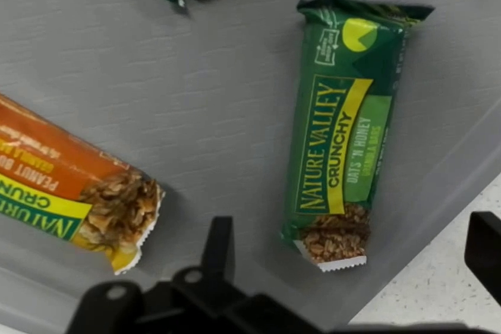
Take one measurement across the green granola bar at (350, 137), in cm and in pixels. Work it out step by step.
Physical span ≈ 13.2 cm
Edge pixels: (336, 269), (365, 2)
Span in pixels = √((365 - 336)² + (269 - 2)²) = 269 px
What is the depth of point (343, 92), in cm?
18.2
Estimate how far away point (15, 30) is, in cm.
17.6
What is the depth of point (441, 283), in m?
0.275
